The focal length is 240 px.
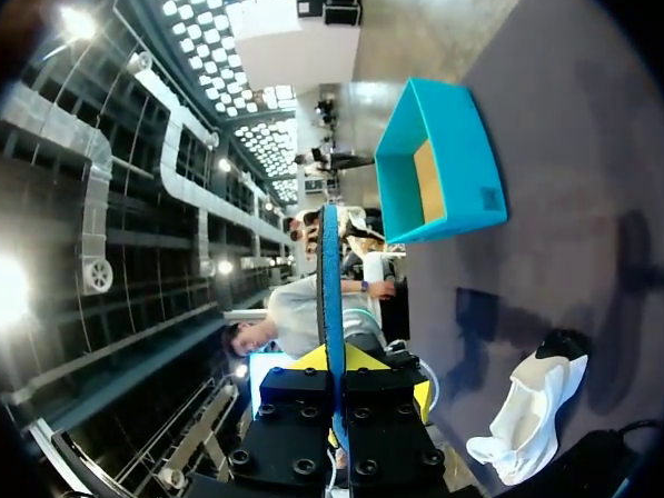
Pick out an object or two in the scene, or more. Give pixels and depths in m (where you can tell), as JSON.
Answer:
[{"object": "open teal shoebox", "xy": [455, 141], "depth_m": 0.335}, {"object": "white shoe", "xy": [522, 418]}, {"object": "insole", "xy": [330, 275], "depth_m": 0.090}]

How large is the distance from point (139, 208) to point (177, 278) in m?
1.922

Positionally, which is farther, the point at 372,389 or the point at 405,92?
the point at 405,92

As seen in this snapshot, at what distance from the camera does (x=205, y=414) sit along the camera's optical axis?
3.700 m

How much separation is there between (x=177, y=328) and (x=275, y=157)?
5913 millimetres

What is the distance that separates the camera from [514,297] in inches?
12.58

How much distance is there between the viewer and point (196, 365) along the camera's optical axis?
4.312 metres

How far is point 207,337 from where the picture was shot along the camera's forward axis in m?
4.862

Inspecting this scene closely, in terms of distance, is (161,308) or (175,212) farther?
(175,212)

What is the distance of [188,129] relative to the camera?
440.2 cm

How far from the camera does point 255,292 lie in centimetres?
715.4

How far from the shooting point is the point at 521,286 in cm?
30.3

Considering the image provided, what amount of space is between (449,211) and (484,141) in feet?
0.601

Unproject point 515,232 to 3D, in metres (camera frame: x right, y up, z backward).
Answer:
(0.317, 0.032, -0.315)

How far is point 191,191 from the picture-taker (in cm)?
483.1

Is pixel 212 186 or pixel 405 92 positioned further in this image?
pixel 212 186

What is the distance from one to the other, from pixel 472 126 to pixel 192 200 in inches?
231.84

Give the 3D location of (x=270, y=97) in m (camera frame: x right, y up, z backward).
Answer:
(-1.760, 4.339, -5.508)
